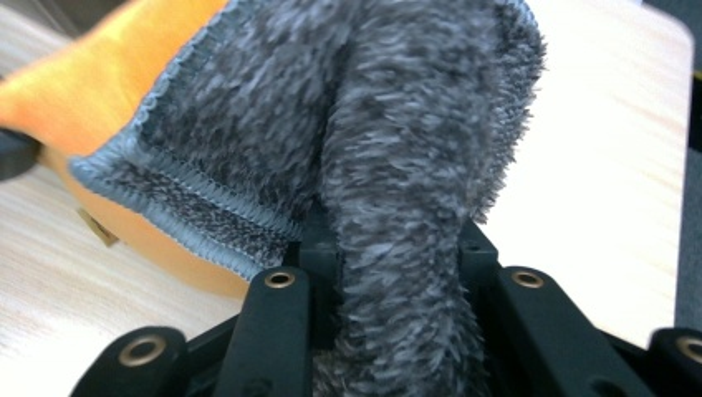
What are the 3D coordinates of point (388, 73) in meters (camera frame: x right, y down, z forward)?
(0.008, -0.027, 0.077)

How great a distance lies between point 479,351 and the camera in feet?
0.228

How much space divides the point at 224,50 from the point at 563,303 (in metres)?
0.085

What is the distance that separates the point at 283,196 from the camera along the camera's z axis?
0.092 metres

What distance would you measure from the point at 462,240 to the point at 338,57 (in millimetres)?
50

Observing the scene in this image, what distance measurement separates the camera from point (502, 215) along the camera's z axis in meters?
0.235

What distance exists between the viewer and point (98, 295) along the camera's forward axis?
0.593 ft

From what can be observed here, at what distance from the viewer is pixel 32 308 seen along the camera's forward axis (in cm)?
17.4

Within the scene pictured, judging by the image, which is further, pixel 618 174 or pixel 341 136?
pixel 618 174

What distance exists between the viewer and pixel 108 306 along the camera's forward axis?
180 millimetres

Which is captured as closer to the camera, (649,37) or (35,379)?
(35,379)

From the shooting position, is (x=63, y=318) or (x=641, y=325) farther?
(x=641, y=325)

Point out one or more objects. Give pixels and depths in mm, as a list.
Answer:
- grey fuzzy cloth [398,123]: 76 mm
- orange toy [75,91]: 83 mm

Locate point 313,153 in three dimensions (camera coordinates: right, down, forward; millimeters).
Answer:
(-9, -11, 90)

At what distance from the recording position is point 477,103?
8.1 cm

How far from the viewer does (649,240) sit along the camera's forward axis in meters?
0.246

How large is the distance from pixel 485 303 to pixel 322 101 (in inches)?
2.28

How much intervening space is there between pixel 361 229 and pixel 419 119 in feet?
0.085
